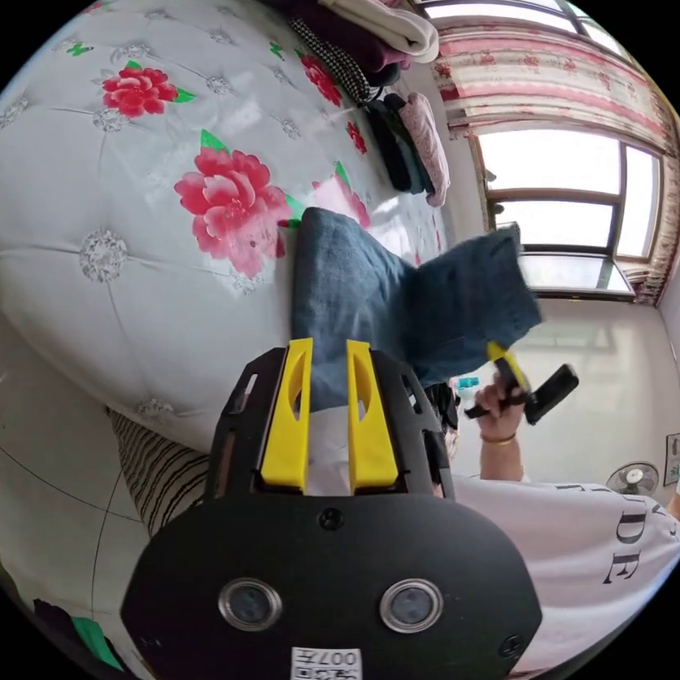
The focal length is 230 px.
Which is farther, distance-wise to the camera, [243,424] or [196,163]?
[196,163]

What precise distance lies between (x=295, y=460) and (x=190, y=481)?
0.644ft

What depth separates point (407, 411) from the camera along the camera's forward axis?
0.269 feet

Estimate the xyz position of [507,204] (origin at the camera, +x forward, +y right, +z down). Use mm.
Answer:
(1500, 1501, -1203)

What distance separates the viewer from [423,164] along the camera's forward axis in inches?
18.26

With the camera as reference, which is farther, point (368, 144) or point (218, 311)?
point (368, 144)

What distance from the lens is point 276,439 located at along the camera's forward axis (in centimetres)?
7.0

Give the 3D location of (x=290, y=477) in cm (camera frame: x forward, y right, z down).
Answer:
(6.0, -1.5, 4.1)

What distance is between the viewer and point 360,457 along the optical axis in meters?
0.067

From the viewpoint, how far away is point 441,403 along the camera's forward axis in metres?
0.865

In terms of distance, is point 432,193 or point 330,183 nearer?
point 330,183

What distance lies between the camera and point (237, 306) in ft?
0.595

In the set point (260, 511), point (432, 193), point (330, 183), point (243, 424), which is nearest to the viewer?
point (260, 511)

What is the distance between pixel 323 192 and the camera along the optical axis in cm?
28.5

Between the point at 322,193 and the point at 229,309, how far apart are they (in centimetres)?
22.0

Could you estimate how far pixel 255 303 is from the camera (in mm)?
198

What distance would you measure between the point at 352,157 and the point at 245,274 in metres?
0.360

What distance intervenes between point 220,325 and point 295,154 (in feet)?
0.785

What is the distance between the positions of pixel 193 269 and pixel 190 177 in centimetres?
8.0

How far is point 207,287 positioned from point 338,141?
372mm

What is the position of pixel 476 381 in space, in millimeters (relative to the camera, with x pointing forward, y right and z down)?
(1621, 1085, 330)

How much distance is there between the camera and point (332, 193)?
305mm

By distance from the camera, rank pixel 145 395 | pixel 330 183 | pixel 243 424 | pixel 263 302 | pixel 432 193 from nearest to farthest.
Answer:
pixel 243 424, pixel 145 395, pixel 263 302, pixel 330 183, pixel 432 193
